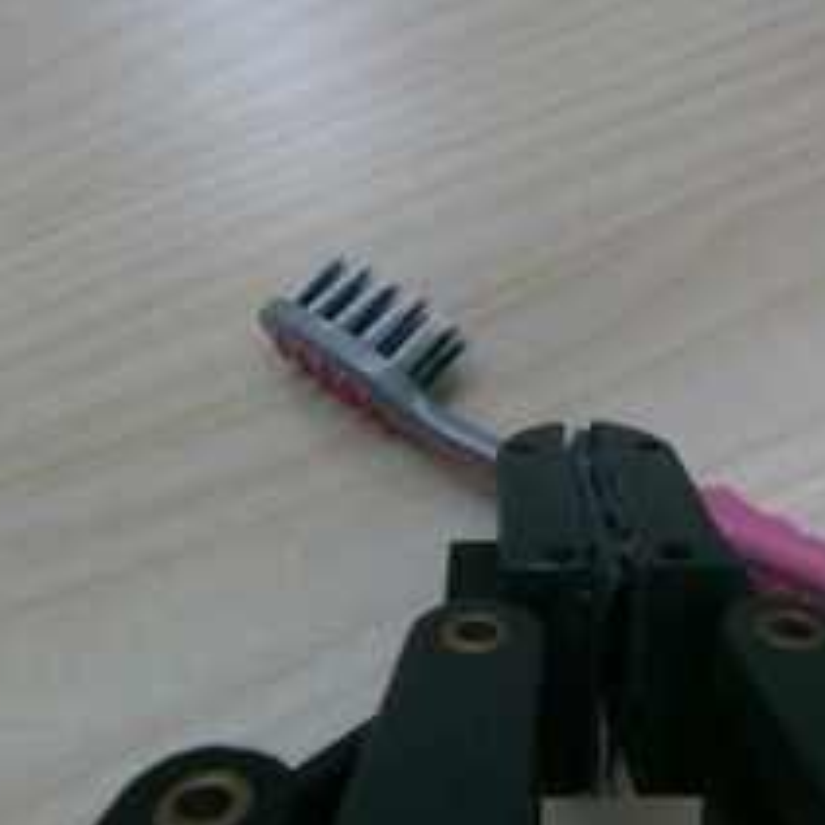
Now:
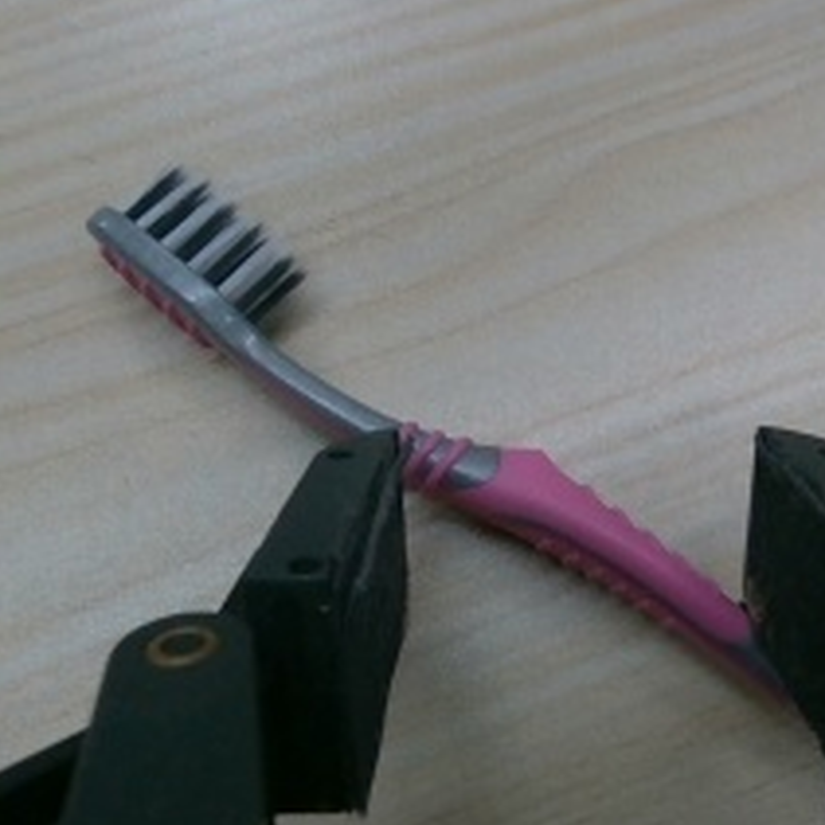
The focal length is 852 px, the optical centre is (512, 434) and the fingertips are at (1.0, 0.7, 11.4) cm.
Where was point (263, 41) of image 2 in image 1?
[403, 148]
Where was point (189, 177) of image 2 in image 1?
[351, 266]
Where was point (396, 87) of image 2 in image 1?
[530, 175]
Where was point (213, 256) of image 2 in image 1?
[381, 331]
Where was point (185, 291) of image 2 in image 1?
[359, 362]
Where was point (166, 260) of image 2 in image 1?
[339, 337]
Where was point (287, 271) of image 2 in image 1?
[450, 341]
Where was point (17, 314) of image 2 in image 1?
[196, 405]
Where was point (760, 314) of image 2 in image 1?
out of view
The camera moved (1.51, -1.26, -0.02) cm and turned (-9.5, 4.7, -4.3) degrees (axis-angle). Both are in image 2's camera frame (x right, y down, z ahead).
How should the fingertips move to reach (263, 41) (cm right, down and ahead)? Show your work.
In image 1: (403, 148)
Lens distortion: small
Without the rotation = (403, 148) rotated by (9.5, -4.7, 4.3) degrees = (349, -36)
Parallax in x = 349 - 263 = 86 px
Pixels from centre = 349 - 512 = -163 px
Depth = (focal length * move right - pixels from centre * move ahead) / parallax = (852 * 1.51 - (-163) * (-0.02)) / 86 = (1286.52 - 3.26) / 86 = 1283.26 / 86 = 14.9 cm
Right of the camera = (x - centre x) * depth / focal length = (263 - 512) * 14.9 / 852 = -4.4 cm
Down from the camera = (y - centre y) * depth / focal length = (41 - 434) * 14.9 / 852 = -6.9 cm
From the fingertips = (right, down, depth) - fingertips = (-4.4, -6.9, 14.9) - (1.0, 0.7, 11.4) = (-5.4, -7.6, 3.5) cm
Between the fingers? no
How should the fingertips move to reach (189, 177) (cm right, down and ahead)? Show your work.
In image 1: (351, 266)
Lens distortion: small
Without the rotation = (351, 266) rotated by (9.5, -4.7, 4.3) degrees = (287, 93)
Parallax in x = 287 - 189 = 98 px
Pixels from centre = 287 - 512 = -225 px
Depth = (focal length * move right - pixels from centre * move ahead) / parallax = (852 * 1.51 - (-225) * (-0.02)) / 98 = (1286.52 - 4.5) / 98 = 1282.02 / 98 = 13.1 cm
Right of the camera = (x - centre x) * depth / focal length = (189 - 512) * 13.1 / 852 = -5.0 cm
Down from the camera = (y - centre y) * depth / focal length = (177 - 434) * 13.1 / 852 = -4.0 cm
From the fingertips = (right, down, depth) - fingertips = (-5.0, -4.0, 13.1) - (1.0, 0.7, 11.4) = (-6.0, -4.7, 1.7) cm
Between the fingers? no
